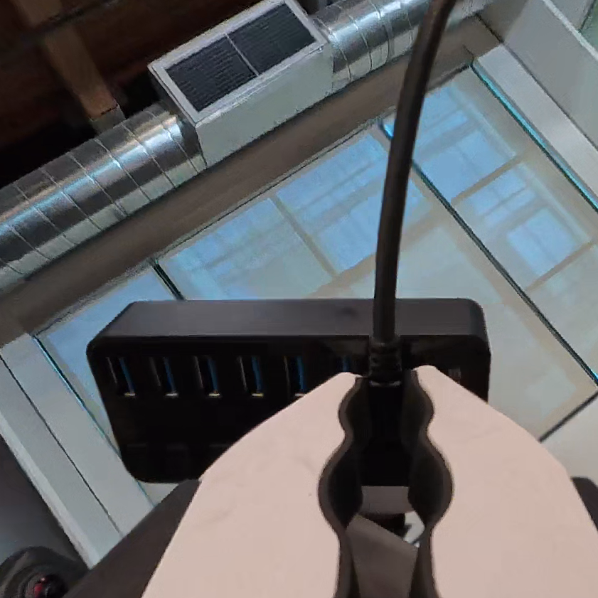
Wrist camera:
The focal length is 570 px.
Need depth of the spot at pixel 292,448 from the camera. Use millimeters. Somewhere near 100 millimeters.
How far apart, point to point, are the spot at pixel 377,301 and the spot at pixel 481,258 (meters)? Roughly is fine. It comes to 3.32 meters.
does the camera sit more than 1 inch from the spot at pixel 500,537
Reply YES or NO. YES
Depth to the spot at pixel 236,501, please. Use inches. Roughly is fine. 3 inches, roughly.
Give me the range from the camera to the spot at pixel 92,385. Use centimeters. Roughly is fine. Roughly 315 centimeters.
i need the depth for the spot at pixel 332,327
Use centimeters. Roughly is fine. 15 centimeters or so.
